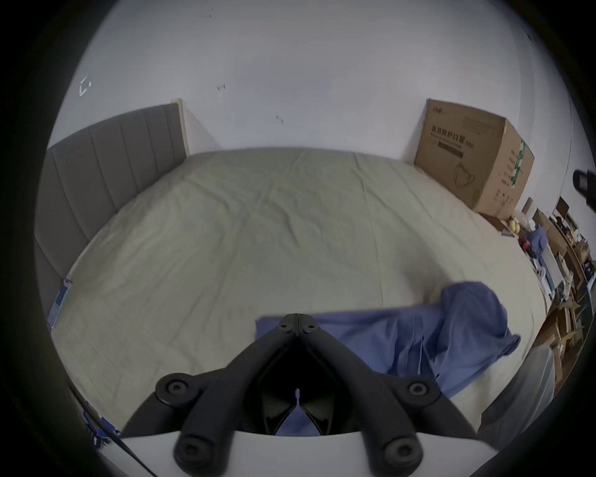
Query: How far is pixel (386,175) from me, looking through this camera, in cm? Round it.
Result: Roughly 66 cm.
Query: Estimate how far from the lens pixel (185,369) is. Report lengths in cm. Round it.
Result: Roughly 15 cm.
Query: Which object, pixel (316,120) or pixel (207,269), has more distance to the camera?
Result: Pixel (316,120).
